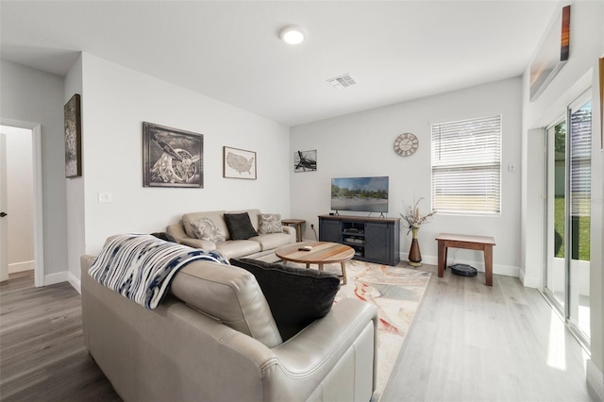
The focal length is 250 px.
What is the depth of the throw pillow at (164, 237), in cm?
274.4
